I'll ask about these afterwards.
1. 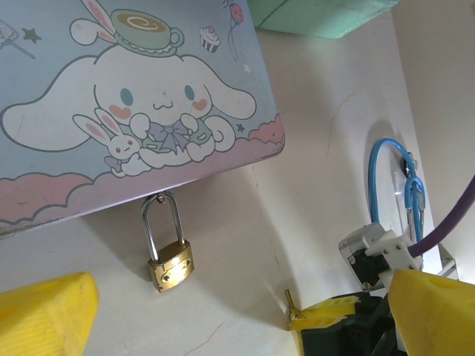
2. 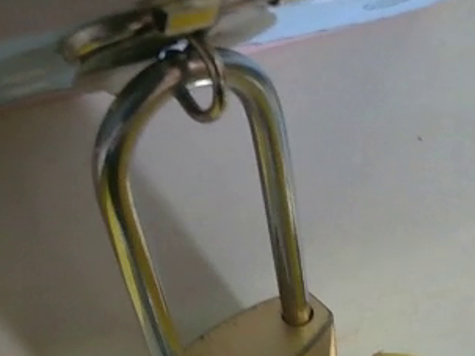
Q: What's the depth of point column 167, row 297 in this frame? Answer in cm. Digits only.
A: 10.5
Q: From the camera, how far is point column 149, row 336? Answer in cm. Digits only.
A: 7.7
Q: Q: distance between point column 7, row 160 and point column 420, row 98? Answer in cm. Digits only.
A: 8.5
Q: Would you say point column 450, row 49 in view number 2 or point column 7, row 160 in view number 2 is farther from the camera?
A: point column 450, row 49 in view number 2
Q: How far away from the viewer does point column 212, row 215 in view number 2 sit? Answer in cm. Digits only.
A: 11.0
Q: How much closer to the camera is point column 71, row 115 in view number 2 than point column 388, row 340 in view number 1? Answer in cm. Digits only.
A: 9.8
